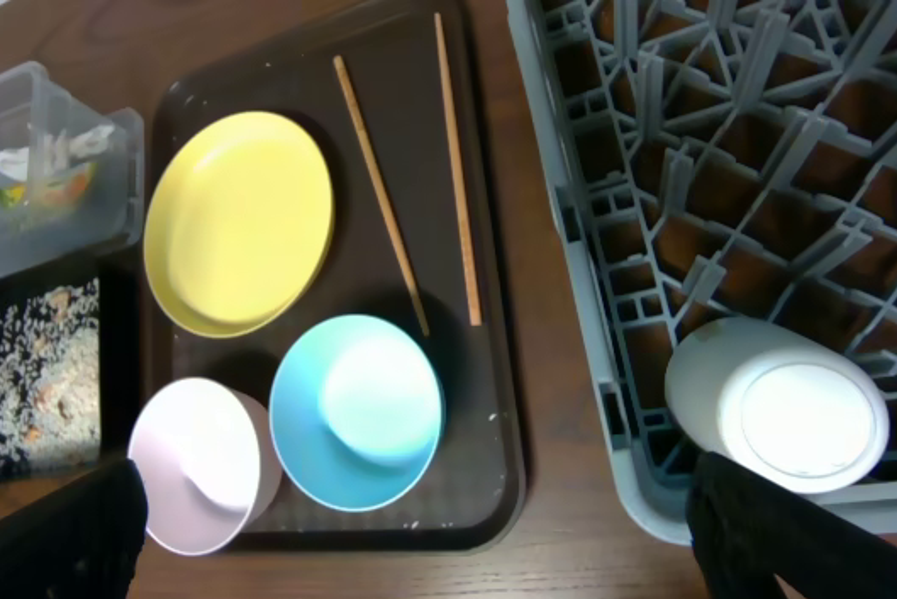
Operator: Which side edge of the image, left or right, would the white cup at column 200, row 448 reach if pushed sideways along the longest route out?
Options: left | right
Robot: right
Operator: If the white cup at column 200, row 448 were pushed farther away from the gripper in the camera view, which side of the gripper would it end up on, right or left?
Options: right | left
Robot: left
